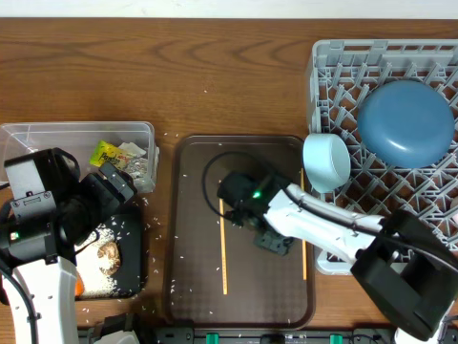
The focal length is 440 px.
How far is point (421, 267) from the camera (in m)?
0.491
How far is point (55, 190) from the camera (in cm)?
55.4
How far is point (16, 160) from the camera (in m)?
0.520
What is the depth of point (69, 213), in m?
0.525
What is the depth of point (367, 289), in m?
0.477
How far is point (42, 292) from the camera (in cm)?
45.1
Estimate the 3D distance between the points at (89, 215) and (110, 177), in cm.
7.2
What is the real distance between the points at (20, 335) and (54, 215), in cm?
12.9
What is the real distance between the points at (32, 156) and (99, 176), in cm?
13.3
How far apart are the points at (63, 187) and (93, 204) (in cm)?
6.8
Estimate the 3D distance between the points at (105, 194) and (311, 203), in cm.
30.3
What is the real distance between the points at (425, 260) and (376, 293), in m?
0.075
